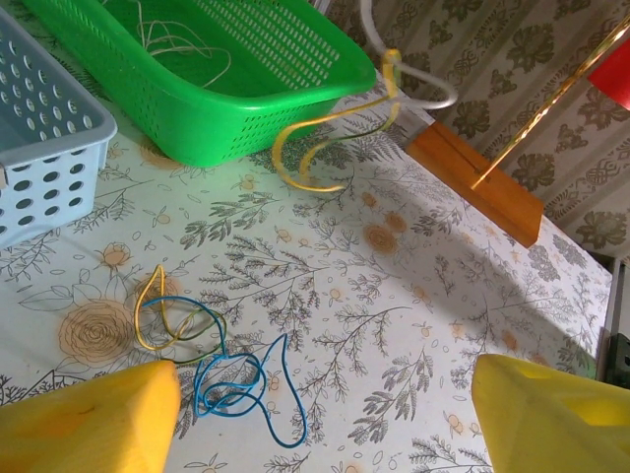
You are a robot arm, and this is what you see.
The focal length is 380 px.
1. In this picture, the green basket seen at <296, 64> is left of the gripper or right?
Left.
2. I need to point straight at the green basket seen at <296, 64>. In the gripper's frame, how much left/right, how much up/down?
Left 2.9 cm, then up 5.8 cm.
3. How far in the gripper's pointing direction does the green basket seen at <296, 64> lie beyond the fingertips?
About 43.4 cm.
